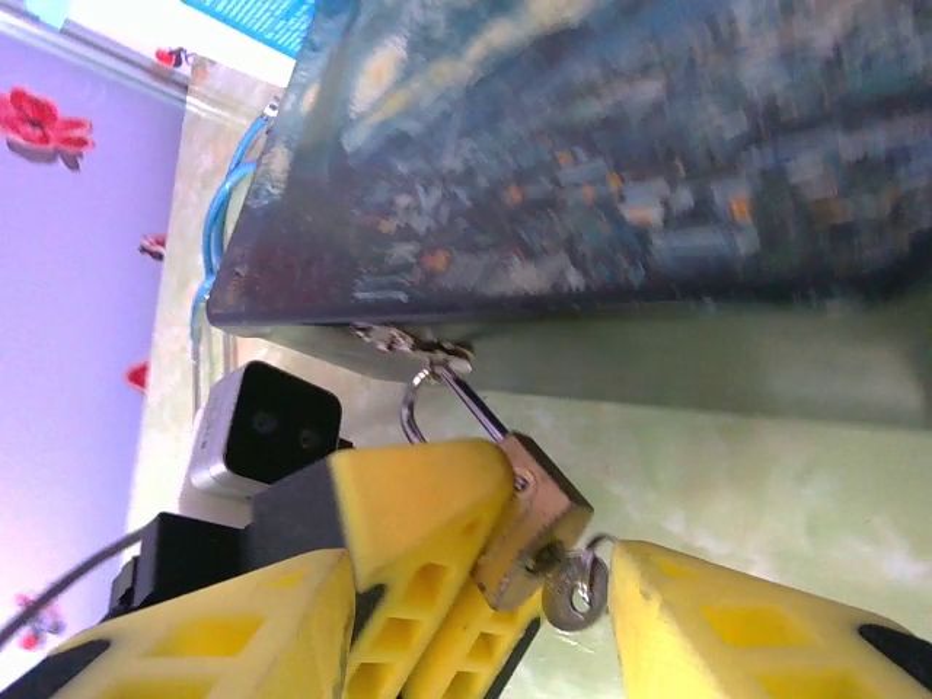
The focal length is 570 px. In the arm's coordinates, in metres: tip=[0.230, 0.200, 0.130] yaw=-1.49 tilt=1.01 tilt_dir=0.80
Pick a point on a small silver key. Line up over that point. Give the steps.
Small silver key: at (575, 597)
Going straight down, the gripper lands at: (585, 558)
Error right in the image ≈ -0.002 m
Error up in the image ≈ -0.007 m
Image right, in the arm's axes = (cos(yaw), sin(yaw)) = (cos(-1.49), sin(-1.49)) = (0.081, -0.997)
Image up, in the arm's axes = (-sin(yaw), cos(yaw)) = (0.997, 0.081)
Move = error right · image right + error up · image up = -0.002 · (0.081, -0.997) + (-0.007) · (0.997, 0.081) = (-0.007, 0.001) m
Goal = tip + move = (0.230, 0.200) + (-0.007, 0.001) = (0.223, 0.201) m
Distance to move = √((-0.007)² + 0.001²) = 0.007 m
Lined up already (within 0.02 m)? 0.007 < 0.02, so yes
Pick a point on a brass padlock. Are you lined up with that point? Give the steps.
Brass padlock: at (539, 503)
Going straight down, the gripper lands at: (585, 558)
Error right in the image ≈ -0.007 m
Error up in the image ≈ 0.011 m
Image right, in the arm's axes = (cos(yaw), sin(yaw)) = (cos(-1.49), sin(-1.49)) = (0.081, -0.997)
Image up, in the arm's axes = (-sin(yaw), cos(yaw)) = (0.997, 0.081)
Move = error right · image right + error up · image up = -0.007 · (0.081, -0.997) + 0.011 · (0.997, 0.081) = (0.010, 0.008) m
Goal = tip + move = (0.230, 0.200) + (0.010, 0.008) = (0.240, 0.208) m
Distance to move = √(0.010² + 0.008²) = 0.013 m
Lined up (within 0.02 m)? 0.013 < 0.02, so yes
